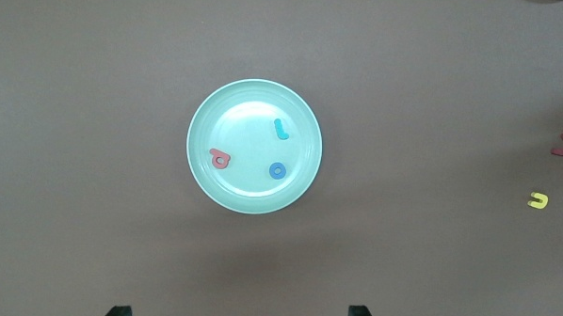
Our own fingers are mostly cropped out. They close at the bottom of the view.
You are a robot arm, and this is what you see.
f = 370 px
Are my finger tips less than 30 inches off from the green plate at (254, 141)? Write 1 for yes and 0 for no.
1
